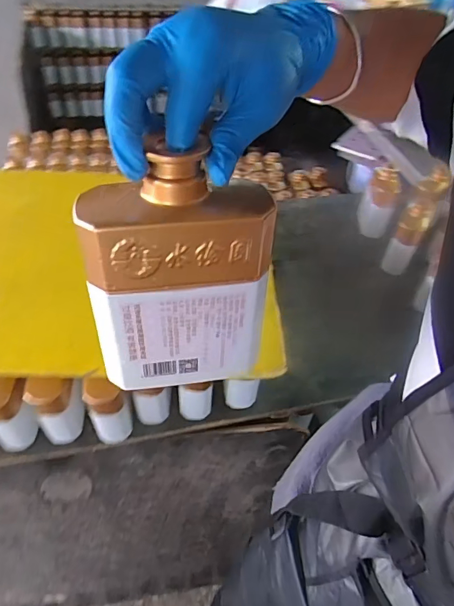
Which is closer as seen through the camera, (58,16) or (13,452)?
(13,452)

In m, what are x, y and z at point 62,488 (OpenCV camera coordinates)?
(-0.299, 0.336, 0.782)

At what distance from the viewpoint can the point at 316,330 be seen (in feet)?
2.886

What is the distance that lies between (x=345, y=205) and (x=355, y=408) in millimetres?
864

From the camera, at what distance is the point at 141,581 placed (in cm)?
102.7

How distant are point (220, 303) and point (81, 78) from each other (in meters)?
2.525

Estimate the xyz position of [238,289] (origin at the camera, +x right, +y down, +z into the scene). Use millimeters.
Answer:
(7, -8, 265)

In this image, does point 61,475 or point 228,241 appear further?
point 61,475

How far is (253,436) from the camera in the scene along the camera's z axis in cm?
79.2

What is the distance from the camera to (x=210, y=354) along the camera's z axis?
298 mm

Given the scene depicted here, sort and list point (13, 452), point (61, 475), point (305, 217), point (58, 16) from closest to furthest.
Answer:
point (13, 452) < point (61, 475) < point (305, 217) < point (58, 16)

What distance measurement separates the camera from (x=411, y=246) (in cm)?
95.6

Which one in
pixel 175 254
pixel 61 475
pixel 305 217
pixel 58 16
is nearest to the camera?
pixel 175 254

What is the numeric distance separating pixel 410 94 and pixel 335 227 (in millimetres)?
814

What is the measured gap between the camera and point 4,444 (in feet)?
2.185

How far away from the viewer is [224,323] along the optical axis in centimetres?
28.1

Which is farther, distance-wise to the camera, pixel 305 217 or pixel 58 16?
pixel 58 16

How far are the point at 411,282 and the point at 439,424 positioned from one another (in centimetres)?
80.7

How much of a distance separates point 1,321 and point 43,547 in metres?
0.535

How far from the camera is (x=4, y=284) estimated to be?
0.683 meters

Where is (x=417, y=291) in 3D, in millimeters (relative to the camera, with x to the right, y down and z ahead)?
(418, -24, 944)

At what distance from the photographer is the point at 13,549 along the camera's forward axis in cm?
86.6

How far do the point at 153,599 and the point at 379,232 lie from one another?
1093 millimetres
